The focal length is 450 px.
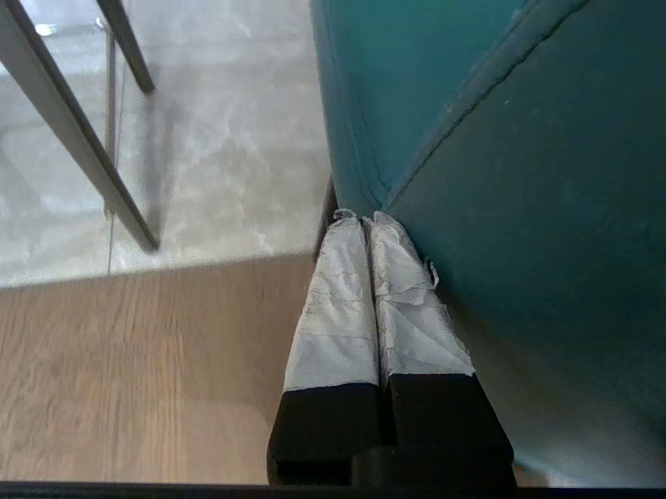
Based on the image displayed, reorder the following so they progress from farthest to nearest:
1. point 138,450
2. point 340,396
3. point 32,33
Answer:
point 138,450, point 32,33, point 340,396

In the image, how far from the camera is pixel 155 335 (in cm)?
75.6

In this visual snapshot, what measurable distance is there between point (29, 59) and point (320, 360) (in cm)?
53.1

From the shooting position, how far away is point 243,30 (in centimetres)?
113.4

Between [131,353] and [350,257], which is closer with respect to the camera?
[350,257]

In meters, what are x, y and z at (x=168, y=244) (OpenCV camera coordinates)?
(-0.310, -0.010, 0.837)

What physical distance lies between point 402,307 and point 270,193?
830mm

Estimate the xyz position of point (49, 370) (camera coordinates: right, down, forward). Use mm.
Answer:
(-463, 198, 715)

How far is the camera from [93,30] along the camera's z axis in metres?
1.091

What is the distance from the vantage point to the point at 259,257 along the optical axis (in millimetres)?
837

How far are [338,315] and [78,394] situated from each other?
0.764m

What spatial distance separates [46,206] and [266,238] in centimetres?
43.5

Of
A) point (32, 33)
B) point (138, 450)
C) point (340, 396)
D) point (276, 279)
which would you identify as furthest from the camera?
point (276, 279)

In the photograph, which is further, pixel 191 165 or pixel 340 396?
pixel 191 165

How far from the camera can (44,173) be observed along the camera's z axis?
2.928 ft

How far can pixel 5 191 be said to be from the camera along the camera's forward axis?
0.866 meters

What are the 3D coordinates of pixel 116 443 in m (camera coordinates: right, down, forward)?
(-0.332, 0.299, 0.673)

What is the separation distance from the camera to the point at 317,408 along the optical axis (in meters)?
0.075

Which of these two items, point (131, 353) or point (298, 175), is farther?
point (298, 175)

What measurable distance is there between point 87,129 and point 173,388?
0.412 m

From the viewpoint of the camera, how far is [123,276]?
799 millimetres

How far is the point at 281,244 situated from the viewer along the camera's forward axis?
85.2 cm

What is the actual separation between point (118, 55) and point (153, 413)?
32.79 inches
